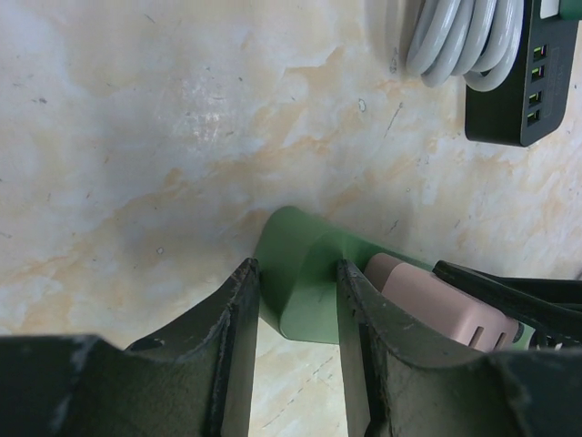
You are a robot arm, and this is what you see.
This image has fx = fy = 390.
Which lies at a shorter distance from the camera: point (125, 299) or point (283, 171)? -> Point (125, 299).
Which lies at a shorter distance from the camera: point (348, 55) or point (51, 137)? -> Point (51, 137).
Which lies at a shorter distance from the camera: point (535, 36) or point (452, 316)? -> Point (452, 316).
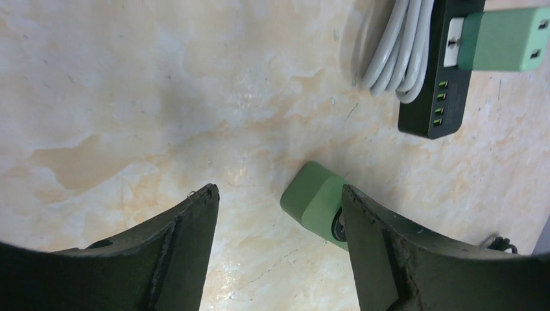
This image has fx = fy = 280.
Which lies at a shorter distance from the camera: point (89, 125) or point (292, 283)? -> Point (89, 125).
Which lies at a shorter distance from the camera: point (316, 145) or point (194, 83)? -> Point (194, 83).
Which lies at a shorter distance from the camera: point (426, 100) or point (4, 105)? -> Point (4, 105).
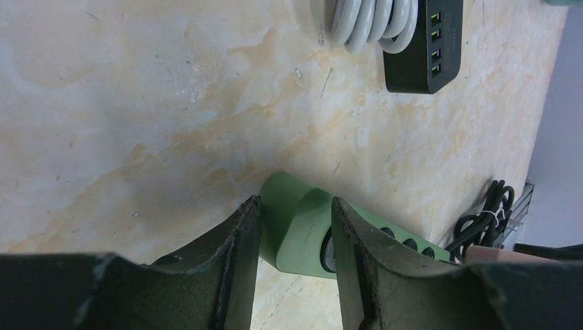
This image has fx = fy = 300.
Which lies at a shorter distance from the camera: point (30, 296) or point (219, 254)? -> Point (30, 296).
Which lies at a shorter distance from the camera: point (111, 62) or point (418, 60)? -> Point (111, 62).
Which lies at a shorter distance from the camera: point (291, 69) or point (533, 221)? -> Point (291, 69).
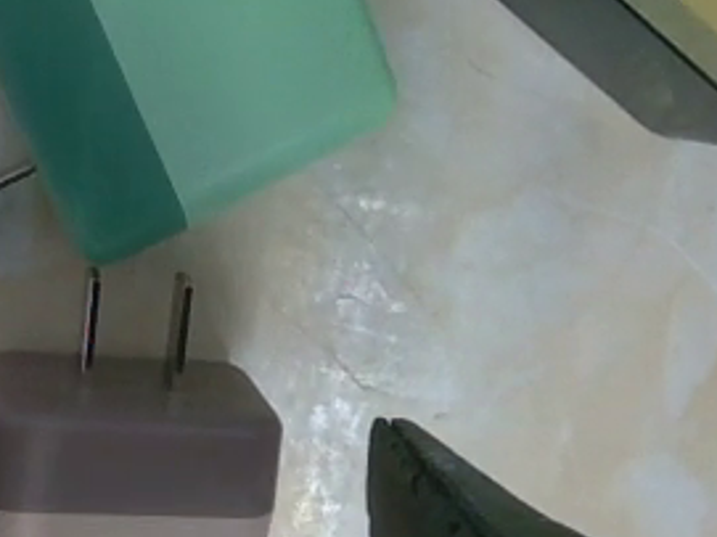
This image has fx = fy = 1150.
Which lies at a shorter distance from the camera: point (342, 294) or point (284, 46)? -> Point (284, 46).
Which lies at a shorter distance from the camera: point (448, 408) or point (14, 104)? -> Point (14, 104).
